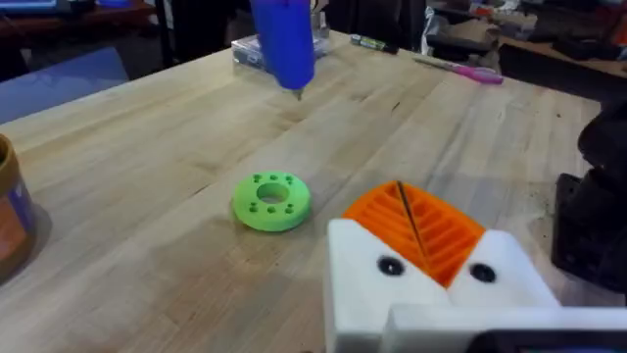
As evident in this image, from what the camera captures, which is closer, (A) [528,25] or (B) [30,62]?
(B) [30,62]

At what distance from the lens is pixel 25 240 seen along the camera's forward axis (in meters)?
0.32

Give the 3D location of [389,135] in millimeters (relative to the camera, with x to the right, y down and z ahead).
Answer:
(128, -72, 578)

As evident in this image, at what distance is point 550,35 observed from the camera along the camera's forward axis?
168.8 centimetres

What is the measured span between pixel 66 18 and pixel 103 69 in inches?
12.27

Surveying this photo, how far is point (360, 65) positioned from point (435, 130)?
0.30m

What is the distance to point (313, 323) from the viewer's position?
0.31m

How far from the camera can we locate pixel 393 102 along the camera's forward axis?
0.68 meters

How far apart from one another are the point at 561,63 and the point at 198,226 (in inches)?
73.47

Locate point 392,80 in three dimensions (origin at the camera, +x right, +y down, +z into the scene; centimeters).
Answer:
(17.5, -21.2, 76.3)

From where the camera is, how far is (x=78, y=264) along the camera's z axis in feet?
1.09

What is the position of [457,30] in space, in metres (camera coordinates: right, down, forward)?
(0.657, -0.670, 1.602)

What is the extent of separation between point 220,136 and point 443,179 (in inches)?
12.80

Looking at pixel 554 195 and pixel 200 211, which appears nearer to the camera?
pixel 200 211

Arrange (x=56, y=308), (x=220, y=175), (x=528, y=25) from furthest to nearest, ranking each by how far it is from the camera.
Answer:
(x=528, y=25)
(x=220, y=175)
(x=56, y=308)

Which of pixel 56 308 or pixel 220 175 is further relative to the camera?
pixel 220 175

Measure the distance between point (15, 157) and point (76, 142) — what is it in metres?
0.20

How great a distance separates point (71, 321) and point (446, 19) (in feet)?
6.59

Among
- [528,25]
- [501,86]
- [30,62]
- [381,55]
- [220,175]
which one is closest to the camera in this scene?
[220,175]

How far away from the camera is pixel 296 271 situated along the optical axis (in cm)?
34.9

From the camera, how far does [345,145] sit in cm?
54.1

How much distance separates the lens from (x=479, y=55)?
4.497 ft

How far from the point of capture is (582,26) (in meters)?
1.64
